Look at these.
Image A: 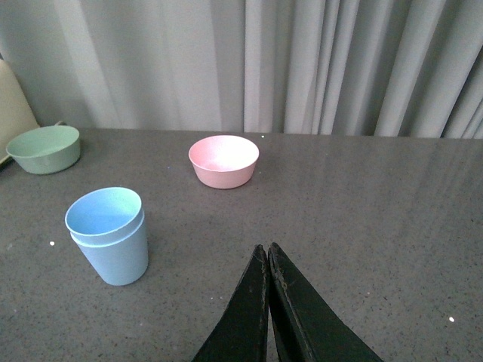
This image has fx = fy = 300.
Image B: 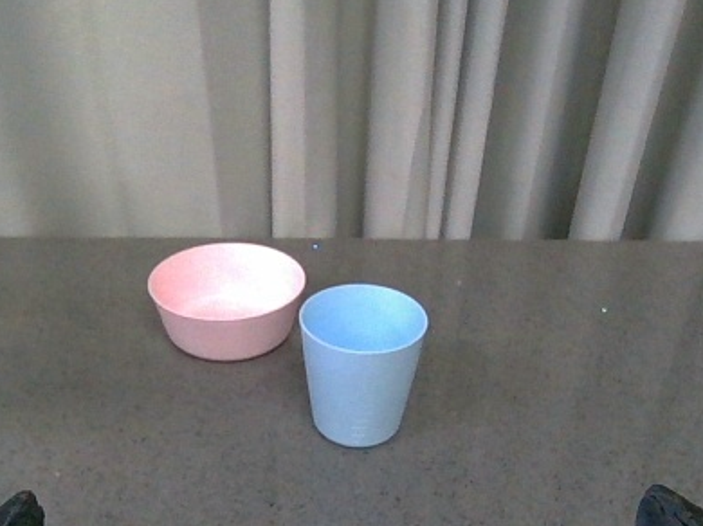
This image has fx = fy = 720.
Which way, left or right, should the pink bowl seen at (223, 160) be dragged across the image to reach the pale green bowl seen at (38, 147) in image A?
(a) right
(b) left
(b)
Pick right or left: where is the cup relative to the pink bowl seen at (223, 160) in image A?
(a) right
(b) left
(b)
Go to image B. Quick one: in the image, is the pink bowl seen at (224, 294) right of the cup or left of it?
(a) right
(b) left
(b)
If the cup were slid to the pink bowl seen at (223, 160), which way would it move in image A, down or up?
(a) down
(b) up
(b)
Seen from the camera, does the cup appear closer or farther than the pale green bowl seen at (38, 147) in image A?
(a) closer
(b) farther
(a)
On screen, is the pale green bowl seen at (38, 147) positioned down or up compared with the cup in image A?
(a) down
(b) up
(b)
